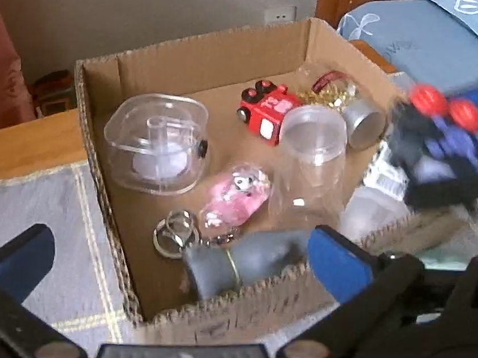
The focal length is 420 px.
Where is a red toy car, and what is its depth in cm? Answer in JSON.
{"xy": [266, 110], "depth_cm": 35.0}
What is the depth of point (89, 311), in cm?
26.0
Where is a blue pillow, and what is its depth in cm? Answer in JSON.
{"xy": [442, 33], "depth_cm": 70.9}
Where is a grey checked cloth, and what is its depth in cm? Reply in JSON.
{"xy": [6, 220], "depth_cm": 31.4}
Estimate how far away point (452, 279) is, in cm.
8.0
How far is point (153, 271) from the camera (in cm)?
27.1
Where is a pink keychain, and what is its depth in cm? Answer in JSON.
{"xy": [238, 197], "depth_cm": 28.2}
